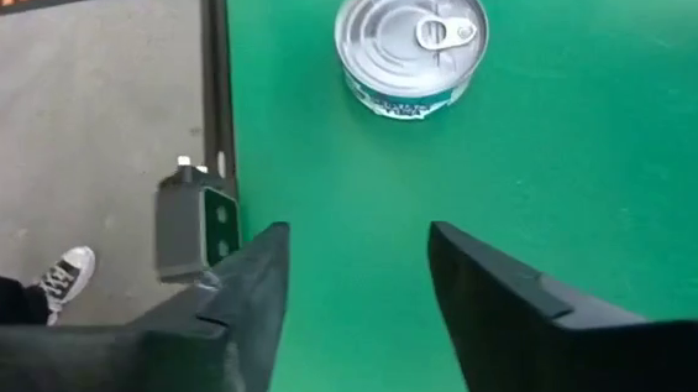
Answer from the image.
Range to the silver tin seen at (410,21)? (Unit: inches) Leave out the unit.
9.2
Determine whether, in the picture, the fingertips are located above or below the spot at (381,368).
above
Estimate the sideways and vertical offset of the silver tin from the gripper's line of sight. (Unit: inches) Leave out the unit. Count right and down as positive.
(+1.4, -2.3)
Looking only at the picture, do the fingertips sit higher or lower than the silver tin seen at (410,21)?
lower
